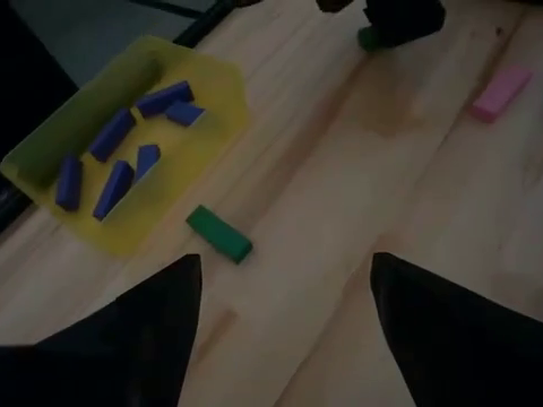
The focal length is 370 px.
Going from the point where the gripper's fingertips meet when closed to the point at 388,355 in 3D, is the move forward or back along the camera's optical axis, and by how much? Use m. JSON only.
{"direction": "forward", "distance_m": 0.194}

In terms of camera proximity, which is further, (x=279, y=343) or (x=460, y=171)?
(x=460, y=171)

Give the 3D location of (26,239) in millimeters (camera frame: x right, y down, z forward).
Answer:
(-298, 43, 429)

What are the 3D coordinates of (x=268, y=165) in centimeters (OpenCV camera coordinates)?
(-0.4, -4.3, 42.3)

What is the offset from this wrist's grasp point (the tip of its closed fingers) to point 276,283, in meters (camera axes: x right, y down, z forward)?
(0.000, 0.056, 0.241)

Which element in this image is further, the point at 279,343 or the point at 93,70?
the point at 93,70

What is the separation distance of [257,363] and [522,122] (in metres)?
0.36

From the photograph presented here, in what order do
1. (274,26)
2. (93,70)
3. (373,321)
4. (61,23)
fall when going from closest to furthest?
(373,321), (274,26), (93,70), (61,23)

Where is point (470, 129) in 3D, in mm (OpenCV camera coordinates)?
(212, -79, 401)

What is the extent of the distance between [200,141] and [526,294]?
0.34 metres

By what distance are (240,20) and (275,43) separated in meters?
0.09

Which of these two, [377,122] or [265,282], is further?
[377,122]

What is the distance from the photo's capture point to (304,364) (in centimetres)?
31.0

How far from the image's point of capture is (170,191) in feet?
1.35

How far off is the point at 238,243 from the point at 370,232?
13.0 cm

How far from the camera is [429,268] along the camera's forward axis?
1.095 ft

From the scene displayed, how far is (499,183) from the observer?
36.4 centimetres

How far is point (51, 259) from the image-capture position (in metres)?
0.41

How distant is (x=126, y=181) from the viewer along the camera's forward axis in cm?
43.0

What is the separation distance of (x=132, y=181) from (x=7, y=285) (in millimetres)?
183

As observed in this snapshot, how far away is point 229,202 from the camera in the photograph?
40.7 centimetres

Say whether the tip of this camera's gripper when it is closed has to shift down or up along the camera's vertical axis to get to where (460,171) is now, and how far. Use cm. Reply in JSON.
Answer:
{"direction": "up", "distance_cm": 5.3}

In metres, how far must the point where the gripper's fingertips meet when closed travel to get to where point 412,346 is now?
0.04

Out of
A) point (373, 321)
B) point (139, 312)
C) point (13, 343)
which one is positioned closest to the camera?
point (139, 312)

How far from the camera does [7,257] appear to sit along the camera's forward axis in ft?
1.38

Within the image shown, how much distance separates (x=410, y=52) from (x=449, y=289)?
46.9 centimetres

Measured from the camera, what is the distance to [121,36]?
2.16 meters
